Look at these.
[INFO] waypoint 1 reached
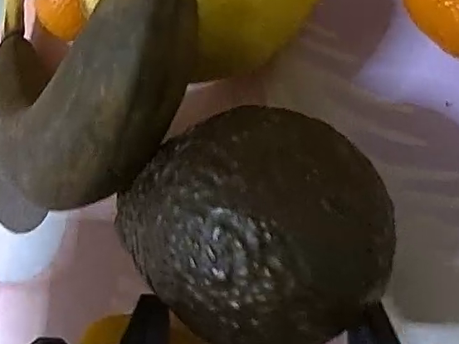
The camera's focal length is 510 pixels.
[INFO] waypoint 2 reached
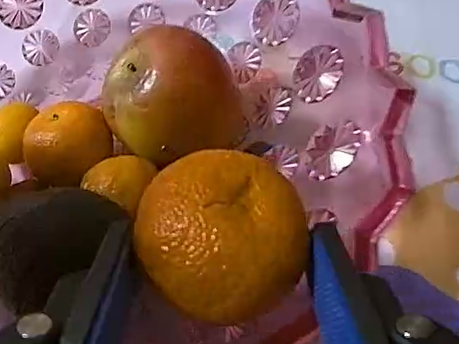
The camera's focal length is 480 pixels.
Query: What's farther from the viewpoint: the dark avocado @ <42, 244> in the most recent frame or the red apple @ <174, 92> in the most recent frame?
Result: The red apple
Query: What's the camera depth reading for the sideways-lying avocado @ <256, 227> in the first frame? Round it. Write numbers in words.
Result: Nine centimetres
